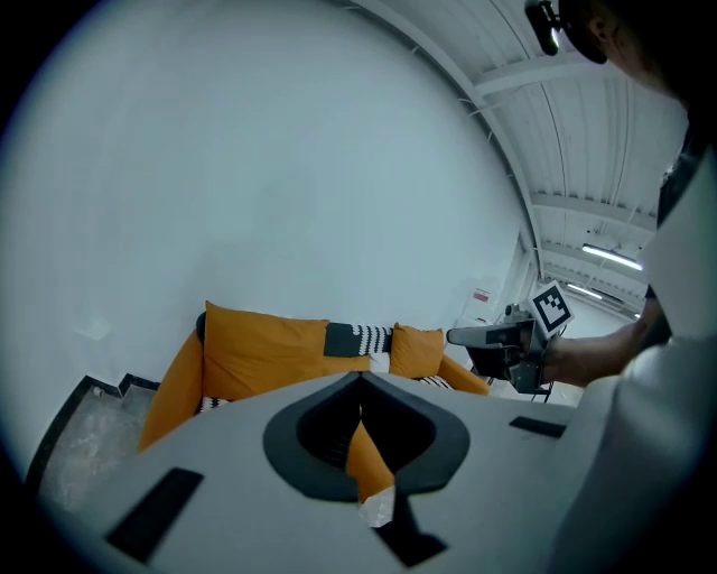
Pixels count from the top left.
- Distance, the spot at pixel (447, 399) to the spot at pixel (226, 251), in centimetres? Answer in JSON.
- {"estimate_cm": 84.7}
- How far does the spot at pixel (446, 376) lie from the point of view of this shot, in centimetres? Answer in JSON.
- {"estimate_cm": 116.6}
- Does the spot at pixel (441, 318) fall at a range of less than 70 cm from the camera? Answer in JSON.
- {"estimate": false}
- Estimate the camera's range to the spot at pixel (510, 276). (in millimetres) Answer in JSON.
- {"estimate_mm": 2735}
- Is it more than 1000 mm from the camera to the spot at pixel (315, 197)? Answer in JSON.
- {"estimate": false}
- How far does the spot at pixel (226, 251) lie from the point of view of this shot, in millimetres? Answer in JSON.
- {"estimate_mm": 616}
